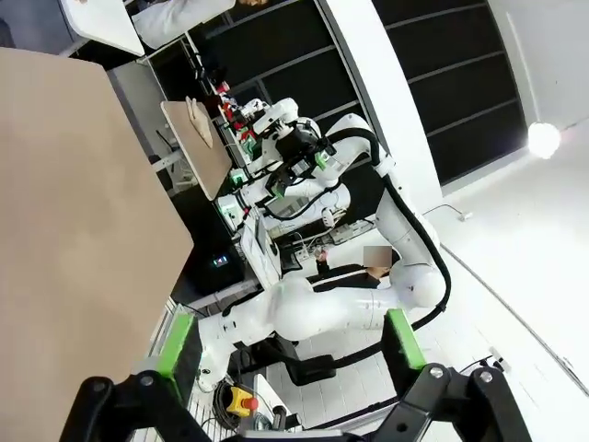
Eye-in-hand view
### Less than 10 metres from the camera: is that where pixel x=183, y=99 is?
yes

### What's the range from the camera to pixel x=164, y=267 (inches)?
27.9

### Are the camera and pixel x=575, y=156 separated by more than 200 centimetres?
yes

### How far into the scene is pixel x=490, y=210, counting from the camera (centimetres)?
370.1

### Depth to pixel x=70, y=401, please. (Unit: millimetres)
297

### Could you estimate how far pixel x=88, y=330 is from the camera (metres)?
0.395

